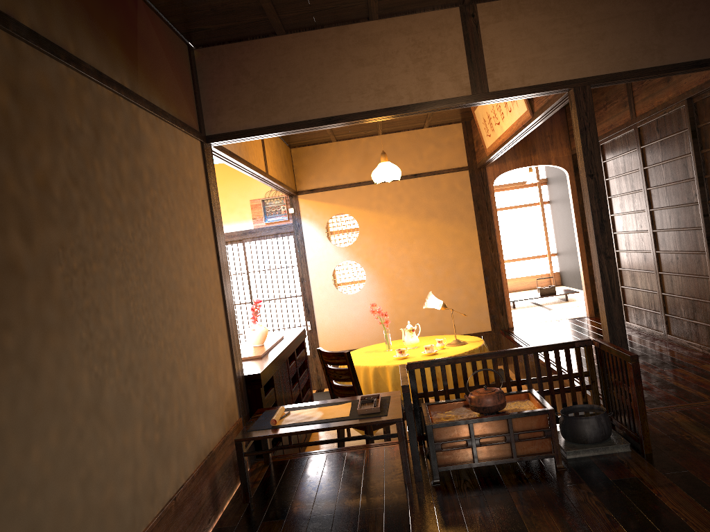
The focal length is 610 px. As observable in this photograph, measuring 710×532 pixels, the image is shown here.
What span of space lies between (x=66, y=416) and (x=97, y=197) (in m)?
0.80

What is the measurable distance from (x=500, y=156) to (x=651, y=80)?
2.50 metres

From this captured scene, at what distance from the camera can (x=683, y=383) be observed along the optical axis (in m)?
4.20

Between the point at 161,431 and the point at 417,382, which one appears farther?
the point at 417,382

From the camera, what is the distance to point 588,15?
369 centimetres

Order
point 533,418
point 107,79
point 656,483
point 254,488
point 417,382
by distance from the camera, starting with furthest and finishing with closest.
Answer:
point 417,382, point 254,488, point 533,418, point 656,483, point 107,79

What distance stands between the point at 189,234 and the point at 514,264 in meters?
13.6

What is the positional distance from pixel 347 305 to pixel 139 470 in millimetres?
5427

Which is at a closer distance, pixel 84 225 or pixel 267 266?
pixel 84 225

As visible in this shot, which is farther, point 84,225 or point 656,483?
point 656,483

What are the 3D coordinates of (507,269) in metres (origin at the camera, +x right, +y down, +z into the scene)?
(3.93, 0.56, 15.87)

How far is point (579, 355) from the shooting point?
3654 mm

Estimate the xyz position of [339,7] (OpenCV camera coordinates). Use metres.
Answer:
(-0.09, -1.38, 3.51)

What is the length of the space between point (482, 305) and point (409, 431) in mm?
4629

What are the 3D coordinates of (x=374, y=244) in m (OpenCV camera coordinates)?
(0.24, -0.05, 7.64)

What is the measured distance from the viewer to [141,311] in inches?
98.5

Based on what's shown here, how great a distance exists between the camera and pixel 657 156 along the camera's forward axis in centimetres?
531

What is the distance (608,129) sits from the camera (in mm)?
6261

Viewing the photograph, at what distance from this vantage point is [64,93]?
6.93 feet

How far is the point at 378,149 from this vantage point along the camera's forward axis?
7.64 meters

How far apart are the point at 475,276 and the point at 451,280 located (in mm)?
293

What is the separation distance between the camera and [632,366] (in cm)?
308

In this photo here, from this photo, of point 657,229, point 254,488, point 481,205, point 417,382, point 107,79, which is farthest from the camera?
point 481,205
